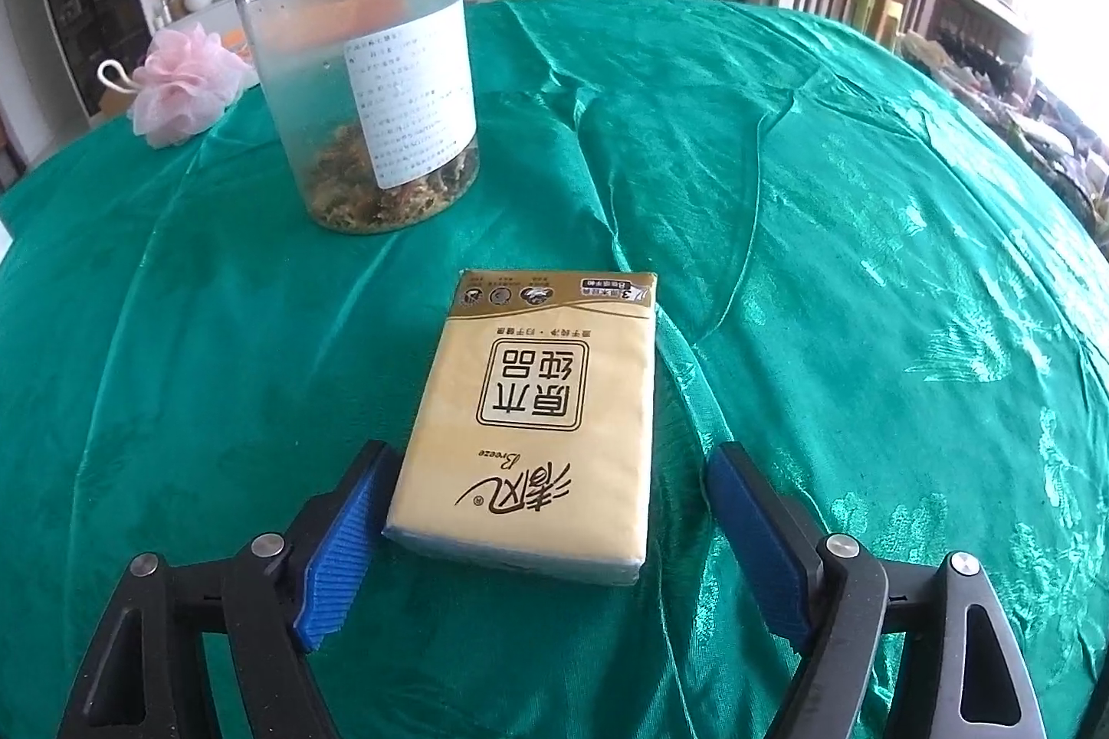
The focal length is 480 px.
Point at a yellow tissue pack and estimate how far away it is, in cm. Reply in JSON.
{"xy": [531, 429], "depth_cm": 9.9}
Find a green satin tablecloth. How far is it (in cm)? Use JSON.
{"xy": [822, 215], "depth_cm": 18.0}
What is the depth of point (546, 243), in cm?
16.7
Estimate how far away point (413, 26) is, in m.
0.125
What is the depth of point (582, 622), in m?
0.093
